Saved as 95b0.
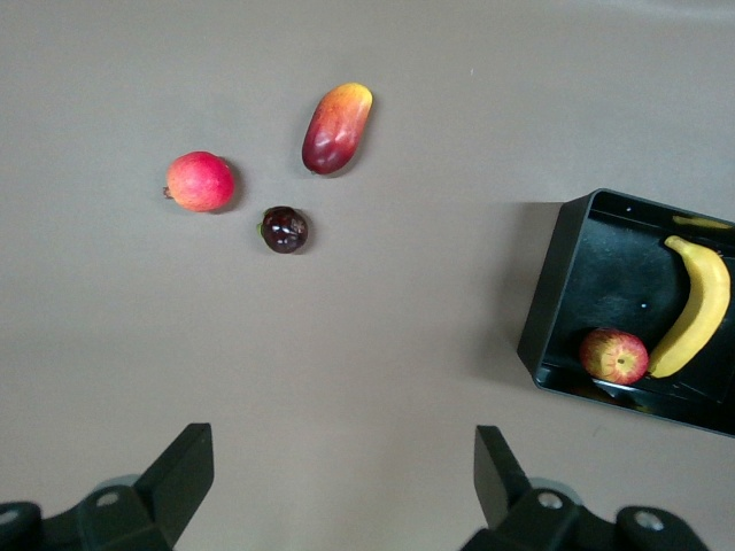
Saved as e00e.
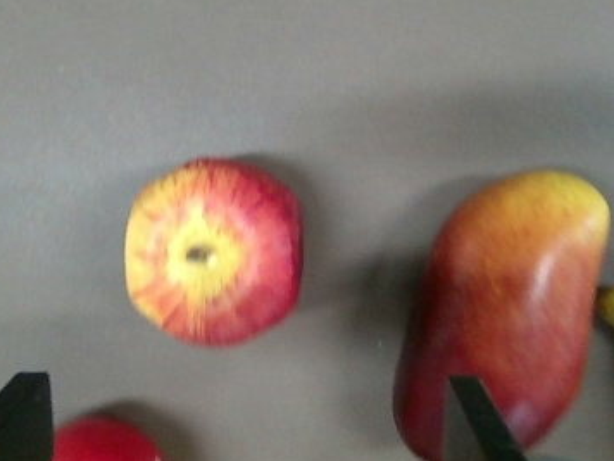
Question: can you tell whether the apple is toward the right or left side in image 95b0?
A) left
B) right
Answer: B

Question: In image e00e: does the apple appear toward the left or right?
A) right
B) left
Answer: B

